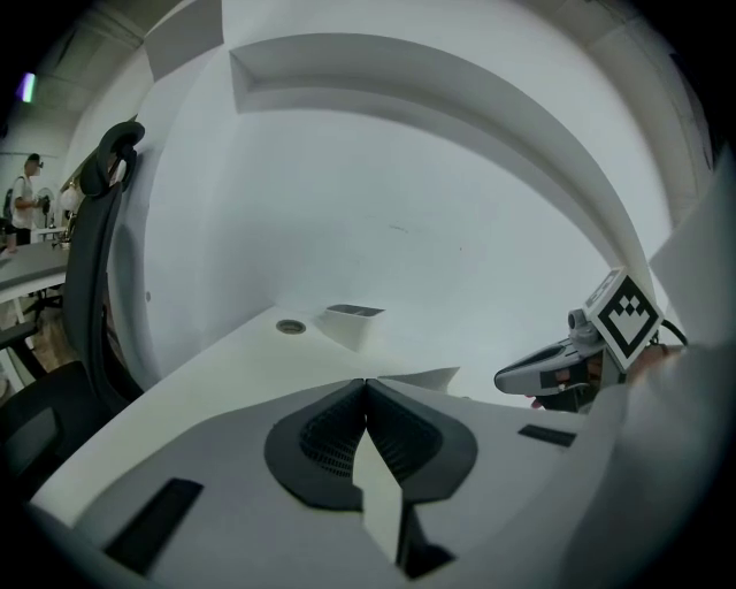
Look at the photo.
Seen from the camera, the point at (x=480, y=290) lies further off than the point at (x=286, y=367) by about 17.8 cm.
The case at (x=420, y=376) has a depth from the camera of 22.8 cm.
The camera sees the point at (x=372, y=344) at a depth of 36.3 cm.
Between the point at (x=332, y=157) and the case at (x=420, y=376), the distance is 48.6 cm.
The distance from the camera to the point at (x=263, y=315) is 37.5 cm.
